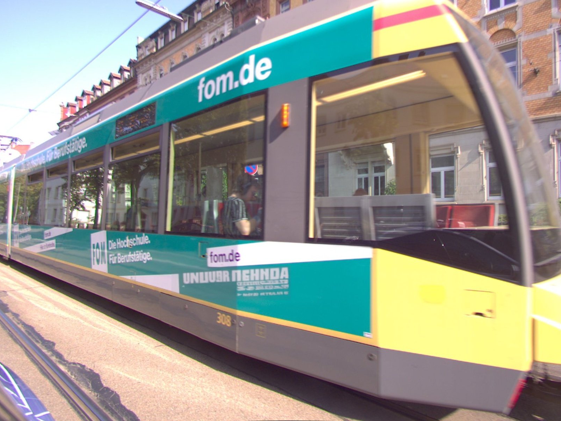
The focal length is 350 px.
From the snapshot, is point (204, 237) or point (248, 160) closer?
point (204, 237)

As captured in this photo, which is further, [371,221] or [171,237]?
[171,237]

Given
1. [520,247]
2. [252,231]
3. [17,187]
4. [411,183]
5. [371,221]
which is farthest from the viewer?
[17,187]

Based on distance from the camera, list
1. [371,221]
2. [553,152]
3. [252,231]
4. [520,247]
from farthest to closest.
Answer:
[553,152] → [252,231] → [371,221] → [520,247]

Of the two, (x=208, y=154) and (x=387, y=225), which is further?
(x=208, y=154)

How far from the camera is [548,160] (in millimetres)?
3507

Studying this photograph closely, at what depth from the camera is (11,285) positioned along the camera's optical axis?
310 inches

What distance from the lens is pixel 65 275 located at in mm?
6840

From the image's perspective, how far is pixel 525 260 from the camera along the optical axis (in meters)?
2.01

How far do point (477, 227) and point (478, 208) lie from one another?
12 cm

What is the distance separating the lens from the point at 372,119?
2.32m

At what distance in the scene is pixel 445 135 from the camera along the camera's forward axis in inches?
168

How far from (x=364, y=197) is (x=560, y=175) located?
2.54m

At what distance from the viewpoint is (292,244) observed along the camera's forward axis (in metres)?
4.92

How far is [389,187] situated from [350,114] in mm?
580

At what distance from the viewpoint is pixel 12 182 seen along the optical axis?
1001cm

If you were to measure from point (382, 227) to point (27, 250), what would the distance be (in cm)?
911

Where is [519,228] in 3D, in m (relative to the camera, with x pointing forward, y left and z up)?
(1.99, -1.38, -0.10)

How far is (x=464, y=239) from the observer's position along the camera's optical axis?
7.10 ft

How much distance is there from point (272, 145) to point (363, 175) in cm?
363

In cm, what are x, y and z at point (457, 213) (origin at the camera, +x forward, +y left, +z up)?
(215, -111, -2)

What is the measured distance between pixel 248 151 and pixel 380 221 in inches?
175

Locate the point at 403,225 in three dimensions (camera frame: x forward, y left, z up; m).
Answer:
(2.19, -0.78, -0.09)
